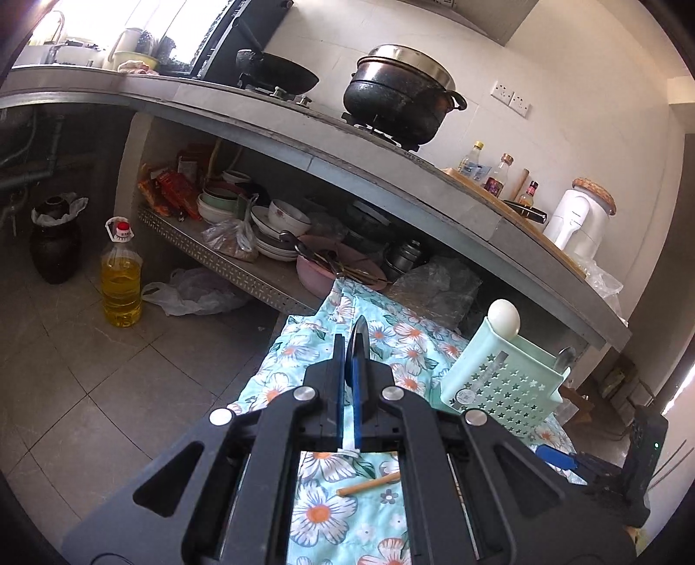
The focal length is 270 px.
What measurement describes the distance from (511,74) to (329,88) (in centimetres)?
78.7

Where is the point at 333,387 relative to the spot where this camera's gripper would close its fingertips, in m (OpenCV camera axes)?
(-0.005, 0.003, -0.045)

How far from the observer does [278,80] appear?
604 millimetres

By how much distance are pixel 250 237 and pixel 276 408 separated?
702mm

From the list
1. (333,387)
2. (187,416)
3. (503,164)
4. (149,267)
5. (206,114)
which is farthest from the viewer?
(149,267)

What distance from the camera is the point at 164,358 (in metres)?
0.66

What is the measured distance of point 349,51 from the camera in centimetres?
82.0

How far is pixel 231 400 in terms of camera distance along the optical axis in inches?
26.58

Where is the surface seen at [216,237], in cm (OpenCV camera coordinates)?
(-37.3, -10.9, 67.7)

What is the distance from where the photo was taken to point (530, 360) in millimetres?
256

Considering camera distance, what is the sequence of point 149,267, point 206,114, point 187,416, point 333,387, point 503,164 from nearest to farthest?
point 333,387 < point 206,114 < point 187,416 < point 503,164 < point 149,267

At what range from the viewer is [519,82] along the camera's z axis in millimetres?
720

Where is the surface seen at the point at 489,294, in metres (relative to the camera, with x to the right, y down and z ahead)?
(0.484, 0.062, 0.829)

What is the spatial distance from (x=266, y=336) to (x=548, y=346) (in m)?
0.96

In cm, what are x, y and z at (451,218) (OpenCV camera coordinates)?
(18.2, -10.3, 44.7)

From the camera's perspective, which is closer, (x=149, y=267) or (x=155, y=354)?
(x=155, y=354)

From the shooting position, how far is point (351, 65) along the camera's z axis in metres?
0.85

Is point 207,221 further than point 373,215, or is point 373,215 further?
point 373,215

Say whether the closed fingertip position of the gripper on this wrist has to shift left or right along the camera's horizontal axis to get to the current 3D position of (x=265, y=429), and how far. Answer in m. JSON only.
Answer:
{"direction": "left", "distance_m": 0.022}

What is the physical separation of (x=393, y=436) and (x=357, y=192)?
48.7cm

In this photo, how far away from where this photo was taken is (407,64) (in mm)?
465

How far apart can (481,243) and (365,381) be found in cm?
44.2

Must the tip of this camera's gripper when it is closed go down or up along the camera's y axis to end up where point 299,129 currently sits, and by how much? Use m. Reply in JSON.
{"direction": "up", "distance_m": 0.309}

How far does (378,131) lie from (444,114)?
184 mm

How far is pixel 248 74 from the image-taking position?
57.6 cm

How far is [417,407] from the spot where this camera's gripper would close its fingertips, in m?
0.06
